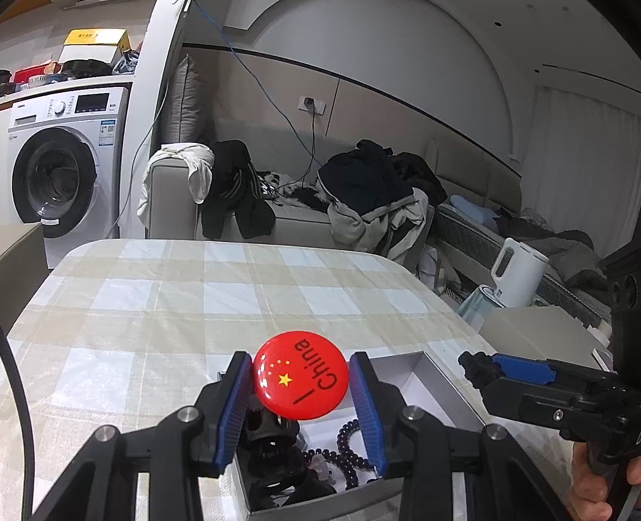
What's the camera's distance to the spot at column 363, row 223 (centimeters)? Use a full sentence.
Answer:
Looking through the camera, the spot at column 363, row 223 is about 121.8 cm away.
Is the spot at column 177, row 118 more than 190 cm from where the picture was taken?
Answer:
No.
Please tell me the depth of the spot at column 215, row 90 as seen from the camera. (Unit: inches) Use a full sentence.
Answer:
Looking through the camera, the spot at column 215, row 90 is about 54.6 in away.
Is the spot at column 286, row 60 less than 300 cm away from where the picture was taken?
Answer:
Yes.
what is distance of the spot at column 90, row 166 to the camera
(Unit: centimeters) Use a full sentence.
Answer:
Along the camera's viewing axis, the spot at column 90, row 166 is 79.3 cm out.
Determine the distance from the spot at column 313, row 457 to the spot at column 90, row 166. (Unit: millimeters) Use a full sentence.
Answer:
The distance separating the spot at column 313, row 457 and the spot at column 90, row 166 is roughly 1194 mm.
